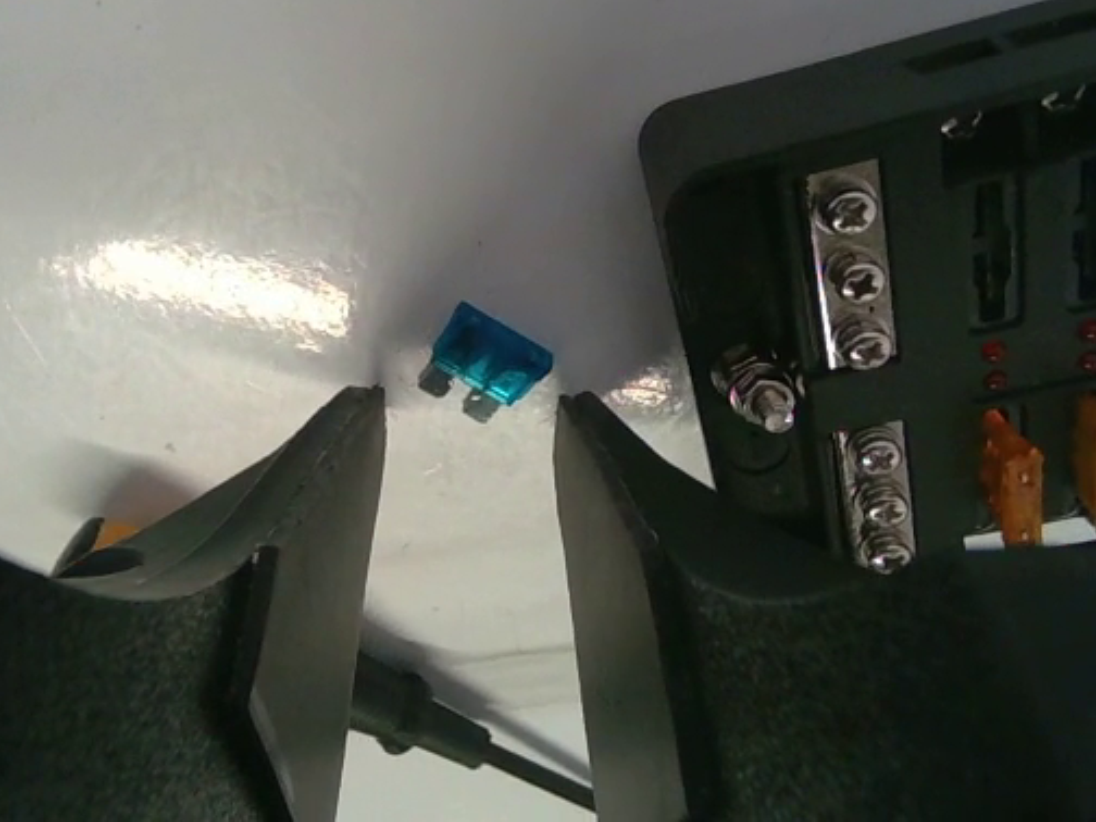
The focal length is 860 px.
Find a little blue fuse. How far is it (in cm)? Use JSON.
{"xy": [490, 357], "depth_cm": 14.7}
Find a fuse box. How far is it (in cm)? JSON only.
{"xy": [938, 301], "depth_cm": 11.3}
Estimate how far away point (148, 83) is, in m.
0.131
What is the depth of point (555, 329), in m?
0.147
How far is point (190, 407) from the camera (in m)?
0.159
